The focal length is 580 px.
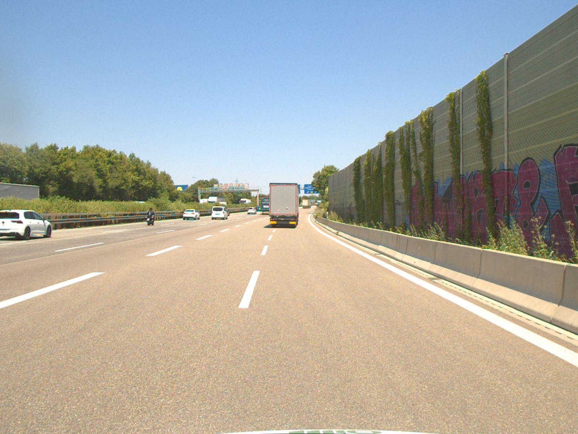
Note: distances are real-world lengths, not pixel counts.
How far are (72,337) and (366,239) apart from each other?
21.3 meters

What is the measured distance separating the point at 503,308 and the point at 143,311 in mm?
5862

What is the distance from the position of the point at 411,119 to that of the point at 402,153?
218cm

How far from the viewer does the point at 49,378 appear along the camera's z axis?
554cm

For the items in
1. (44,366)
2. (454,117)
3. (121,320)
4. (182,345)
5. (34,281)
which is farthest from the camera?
(454,117)

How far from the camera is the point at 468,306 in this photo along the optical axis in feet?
31.9

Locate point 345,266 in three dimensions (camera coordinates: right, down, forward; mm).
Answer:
(1678, 1376, 17222)

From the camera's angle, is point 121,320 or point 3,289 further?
point 3,289

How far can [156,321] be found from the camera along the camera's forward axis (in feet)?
27.5

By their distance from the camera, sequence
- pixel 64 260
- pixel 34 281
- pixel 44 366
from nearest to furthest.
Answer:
pixel 44 366, pixel 34 281, pixel 64 260

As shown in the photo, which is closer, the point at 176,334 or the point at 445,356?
the point at 445,356

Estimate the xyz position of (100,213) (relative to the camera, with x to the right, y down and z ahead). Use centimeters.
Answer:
(-1708, -31, 5339)

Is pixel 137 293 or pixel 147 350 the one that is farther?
pixel 137 293

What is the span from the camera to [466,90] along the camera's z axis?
18926mm

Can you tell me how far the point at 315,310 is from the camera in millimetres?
9386

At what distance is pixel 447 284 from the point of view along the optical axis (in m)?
12.8

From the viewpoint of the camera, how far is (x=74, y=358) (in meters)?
6.22

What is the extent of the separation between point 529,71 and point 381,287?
646 cm

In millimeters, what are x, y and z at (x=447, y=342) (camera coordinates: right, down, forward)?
(1941, 1463, 7108)

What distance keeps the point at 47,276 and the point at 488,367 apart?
11435 millimetres

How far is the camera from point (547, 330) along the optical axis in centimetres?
780

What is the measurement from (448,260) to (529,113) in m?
3.95

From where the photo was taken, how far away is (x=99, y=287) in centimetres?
1207
